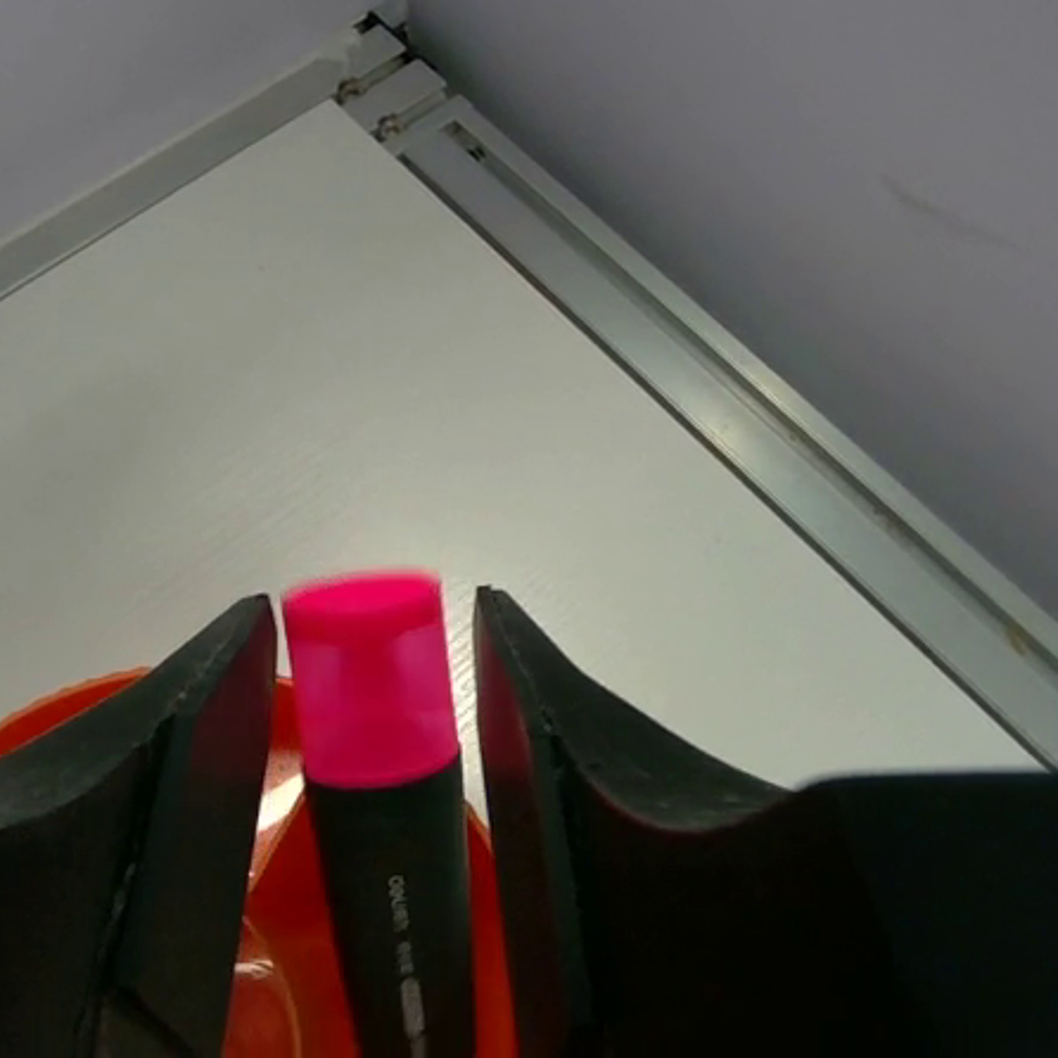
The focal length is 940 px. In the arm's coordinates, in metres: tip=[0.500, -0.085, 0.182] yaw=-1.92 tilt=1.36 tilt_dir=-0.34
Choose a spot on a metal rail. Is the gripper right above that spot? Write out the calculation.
Metal rail: at (757, 418)
Going straight down, the gripper lands at: (372, 616)
Gap right in the image ≈ 0.125 m
Gap up in the image ≈ 0.132 m
Image right, in the arm's axes = (cos(yaw), sin(yaw)) = (cos(-1.92), sin(-1.92)) = (-0.342, -0.940)
Image up, in the arm's axes = (-sin(yaw), cos(yaw)) = (0.940, -0.342)
Move = gap right × image right + gap up × image up = 0.125 × (-0.342, -0.940) + 0.132 × (0.940, -0.342) = (0.081, -0.163) m
Goal = tip + move = (0.500, -0.085) + (0.081, -0.163) = (0.581, -0.248) m
Distance to move = √(0.081² + (-0.163)²) = 0.182 m
Lined up (within 0.02 m)? 0.182 ≥ 0.02, so no
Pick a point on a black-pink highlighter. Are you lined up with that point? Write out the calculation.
Black-pink highlighter: at (383, 821)
Going straight down, the gripper lands at: (372, 616)
Gap right in the image ≈ 0.000 m
Gap up in the image ≈ -0.030 m
Image right, in the arm's axes = (cos(yaw), sin(yaw)) = (cos(-1.92), sin(-1.92)) = (-0.342, -0.940)
Image up, in the arm's axes = (-sin(yaw), cos(yaw)) = (0.940, -0.342)
Move = gap right × image right + gap up × image up = 0.000 × (-0.342, -0.940) + (-0.030) × (0.940, -0.342) = (-0.028, 0.010) m
Goal = tip + move = (0.500, -0.085) + (-0.028, 0.010) = (0.472, -0.075) m
Distance to move = √((-0.028)² + 0.010²) = 0.030 m
Lined up (within 0.02 m)? 0.030 ≥ 0.02, so no
